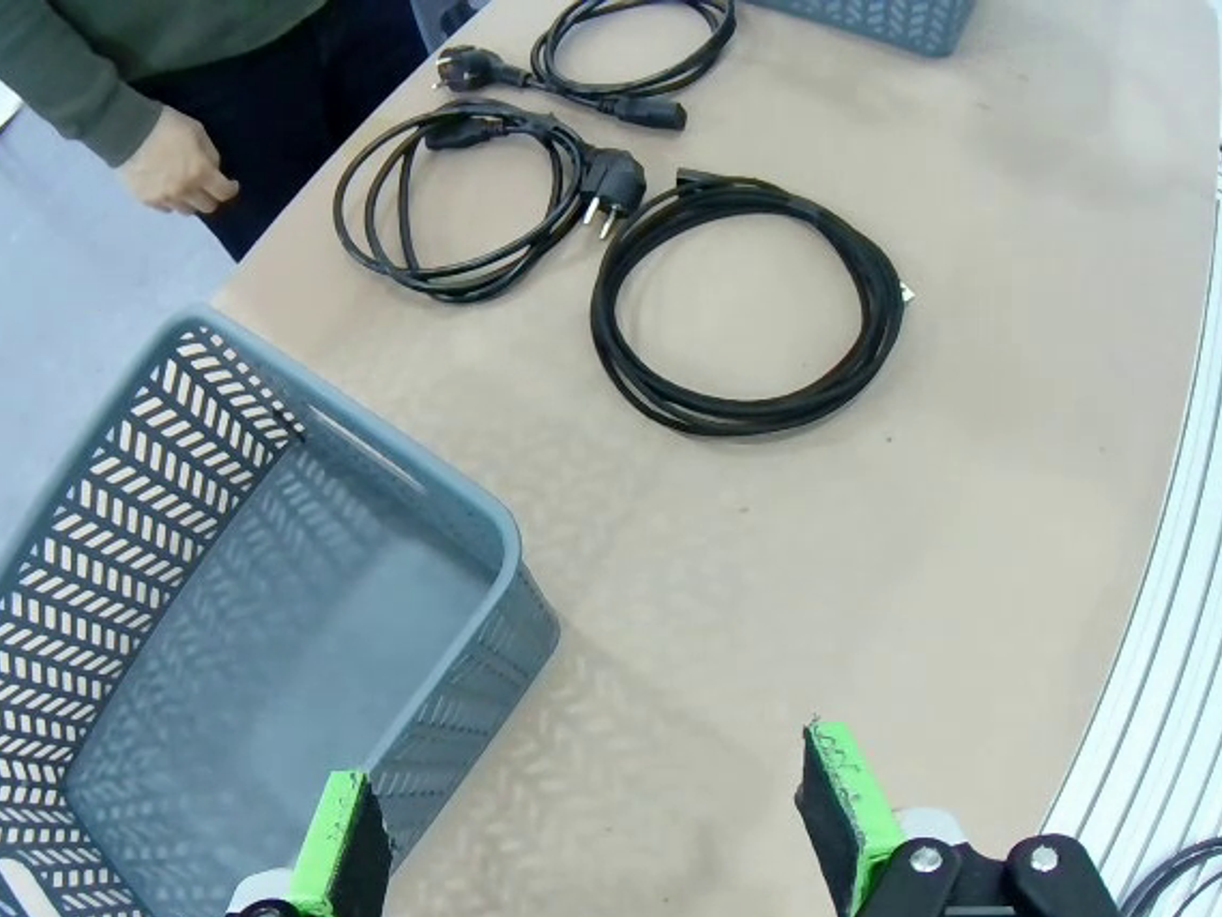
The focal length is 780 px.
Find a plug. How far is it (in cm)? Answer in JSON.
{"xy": [613, 177], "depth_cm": 42.4}
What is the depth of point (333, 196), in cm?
50.2
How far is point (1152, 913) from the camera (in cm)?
27.8
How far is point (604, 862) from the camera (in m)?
0.339
